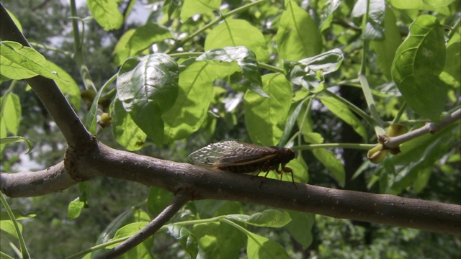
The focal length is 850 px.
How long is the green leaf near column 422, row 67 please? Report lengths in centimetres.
around 3.7cm
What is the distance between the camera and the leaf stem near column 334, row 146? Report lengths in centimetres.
The depth is 35.7cm.
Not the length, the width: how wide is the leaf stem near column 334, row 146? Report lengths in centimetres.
Something like 0.2cm.
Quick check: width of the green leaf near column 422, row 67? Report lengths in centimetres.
About 1.9cm, judging by the image.
